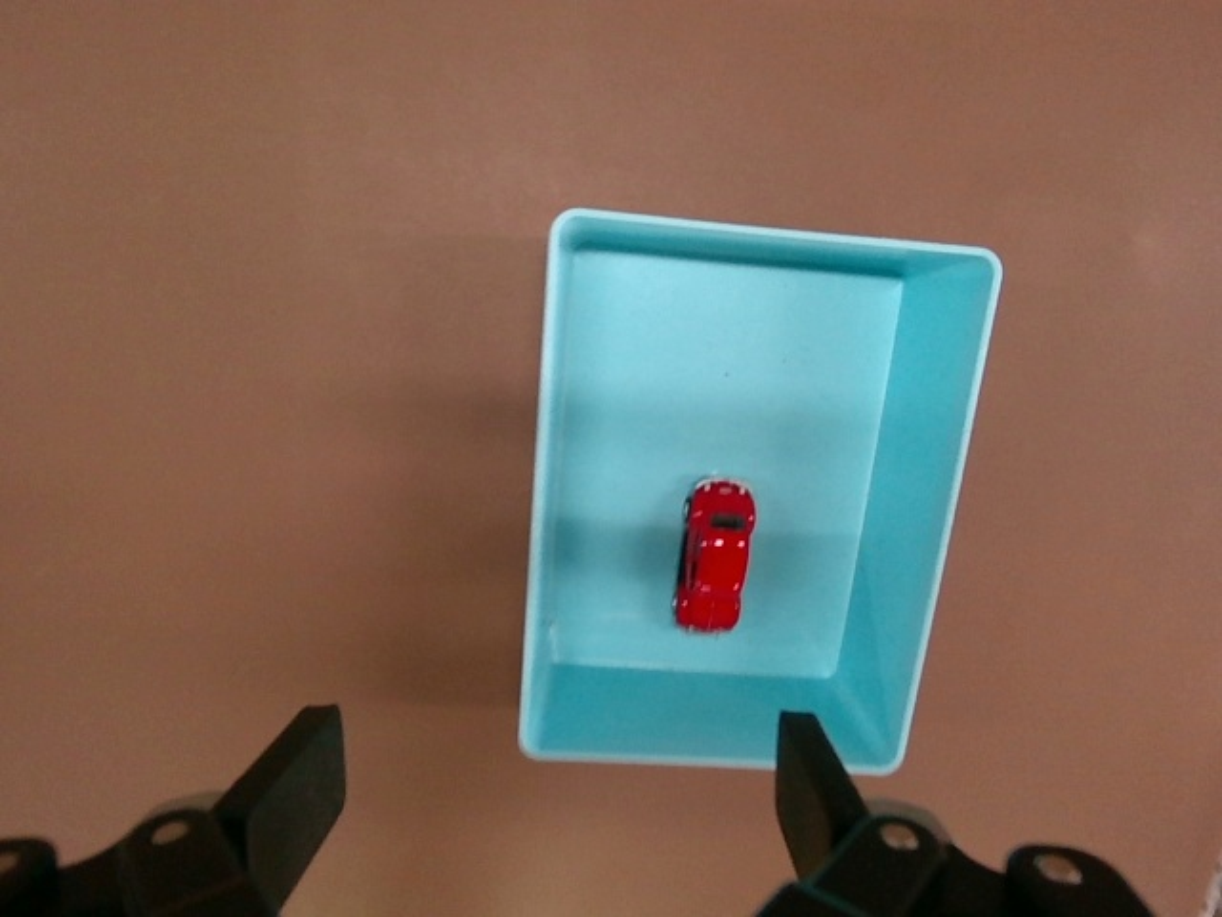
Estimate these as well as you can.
(1) Would the part of the box located at (936, 478) be in the half of this photo touching the neighbouring image if the neighbour went on the left? Return JSON.
Solution: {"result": "no"}
(2) To keep a napkin apart from the box located at (936, 478), which side of the photo, left or right, should it be placed on? Return JSON.
Solution: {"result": "left"}
